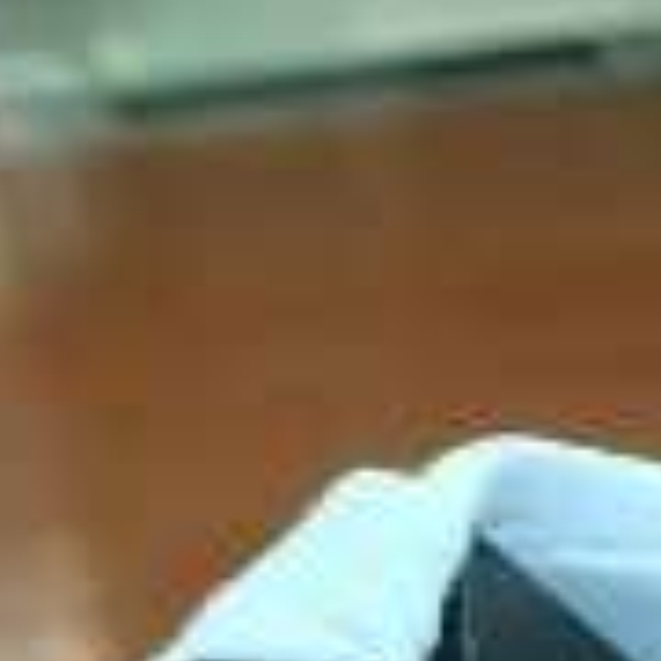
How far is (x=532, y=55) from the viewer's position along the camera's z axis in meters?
1.959

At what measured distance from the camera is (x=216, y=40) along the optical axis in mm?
1921

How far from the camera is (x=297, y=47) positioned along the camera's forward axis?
6.358 ft

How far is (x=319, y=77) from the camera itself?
194.7 cm

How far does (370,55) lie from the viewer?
1.948m

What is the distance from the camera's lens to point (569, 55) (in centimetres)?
196.2
